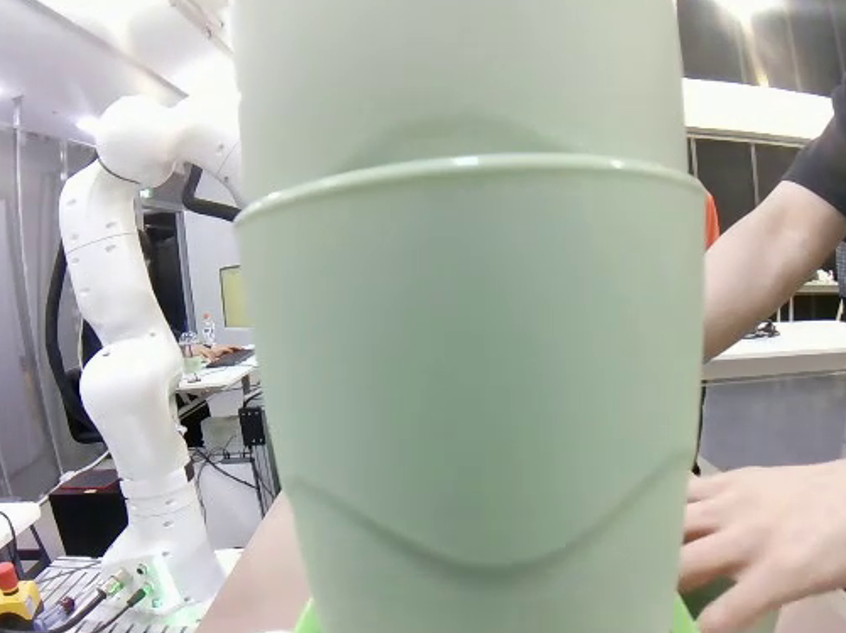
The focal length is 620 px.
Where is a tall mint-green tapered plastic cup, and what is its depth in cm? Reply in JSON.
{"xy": [478, 324], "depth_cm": 6.5}
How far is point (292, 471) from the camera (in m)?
0.083
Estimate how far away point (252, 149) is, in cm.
7.6
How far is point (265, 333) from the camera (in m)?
0.078
